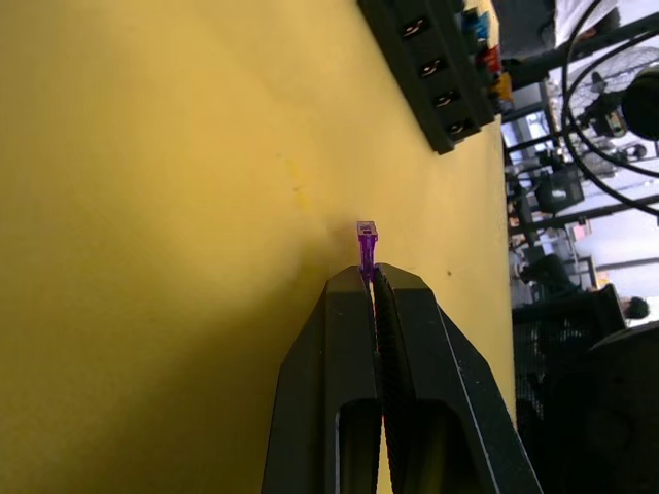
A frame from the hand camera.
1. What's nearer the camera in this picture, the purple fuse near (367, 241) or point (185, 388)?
point (185, 388)
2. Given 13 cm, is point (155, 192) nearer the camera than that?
yes
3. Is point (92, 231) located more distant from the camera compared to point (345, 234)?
no
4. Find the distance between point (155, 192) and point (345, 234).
5.2 cm
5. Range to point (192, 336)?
6.4 cm
